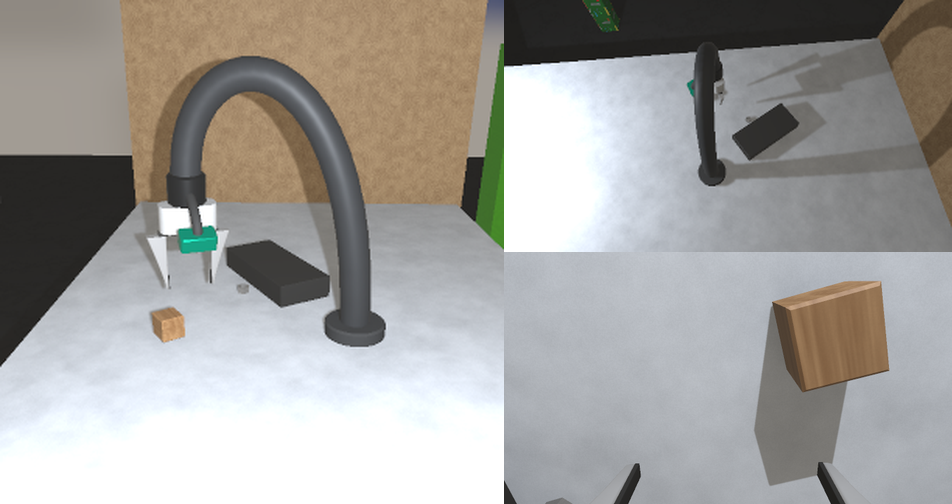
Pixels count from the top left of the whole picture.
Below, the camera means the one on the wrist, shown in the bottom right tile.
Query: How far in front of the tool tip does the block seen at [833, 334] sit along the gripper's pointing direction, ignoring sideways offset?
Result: 0.020 meters
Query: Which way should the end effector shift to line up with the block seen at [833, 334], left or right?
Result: Right
